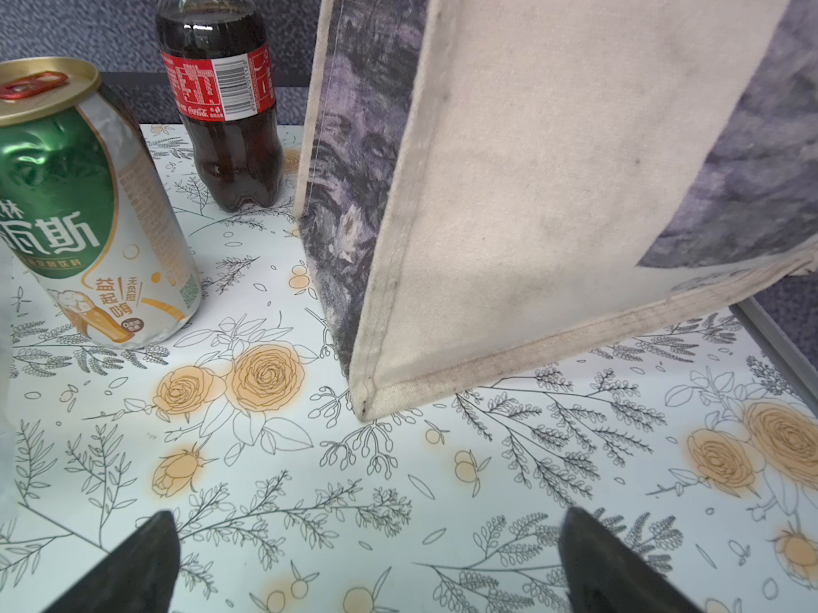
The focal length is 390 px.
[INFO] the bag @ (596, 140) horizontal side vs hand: Right.
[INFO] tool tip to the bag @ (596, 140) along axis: 6.2 centimeters.
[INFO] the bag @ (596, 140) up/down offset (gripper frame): Up: 7.8 centimeters.
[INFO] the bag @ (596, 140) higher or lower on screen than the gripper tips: Higher.
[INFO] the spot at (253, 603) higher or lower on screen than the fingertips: Lower.
